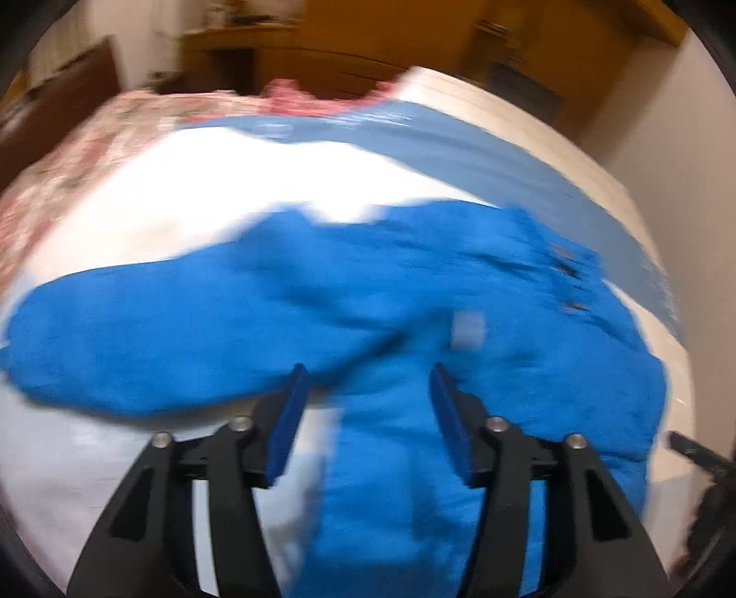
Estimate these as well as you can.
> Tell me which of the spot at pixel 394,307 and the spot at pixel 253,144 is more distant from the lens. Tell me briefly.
It's the spot at pixel 253,144.
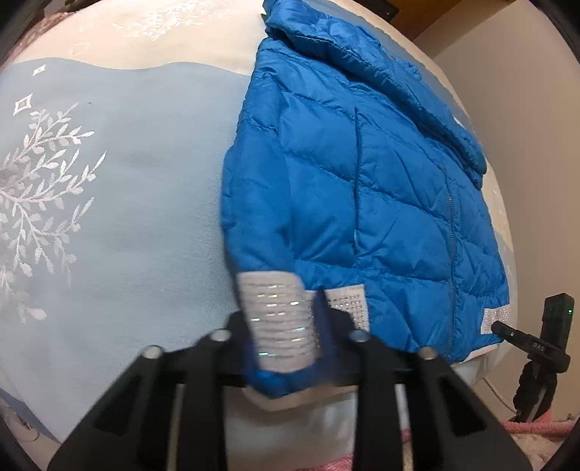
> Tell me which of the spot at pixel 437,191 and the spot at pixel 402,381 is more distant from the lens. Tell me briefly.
It's the spot at pixel 437,191.
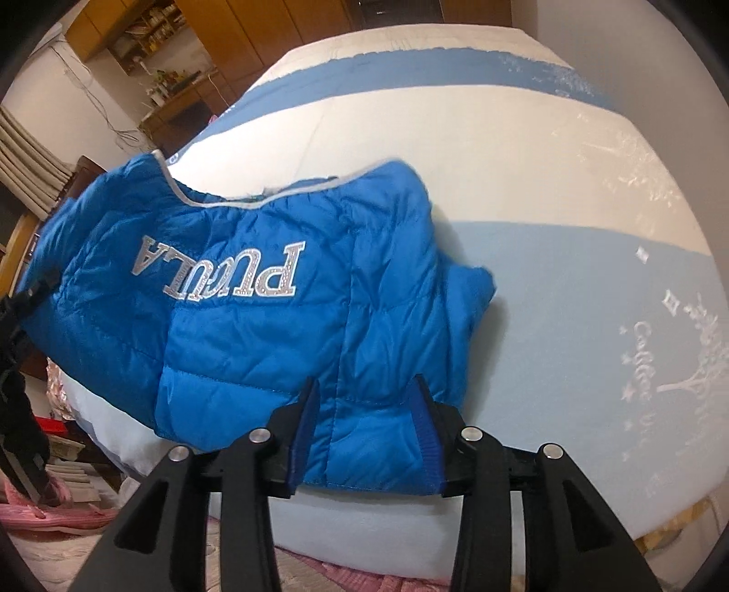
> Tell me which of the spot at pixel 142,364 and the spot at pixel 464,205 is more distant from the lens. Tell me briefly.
It's the spot at pixel 464,205.
